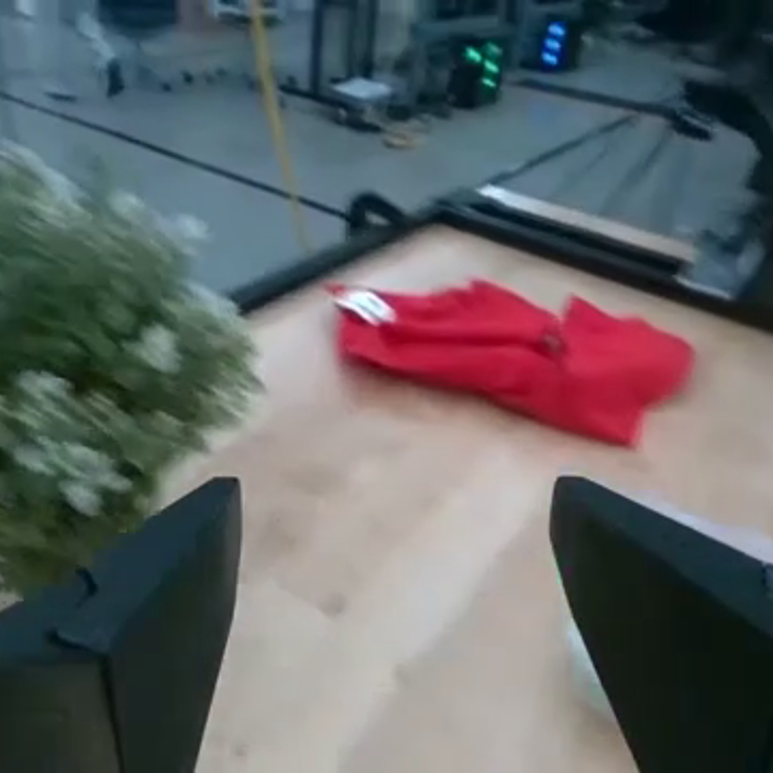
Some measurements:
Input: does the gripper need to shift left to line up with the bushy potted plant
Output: yes
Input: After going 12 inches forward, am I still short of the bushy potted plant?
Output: no
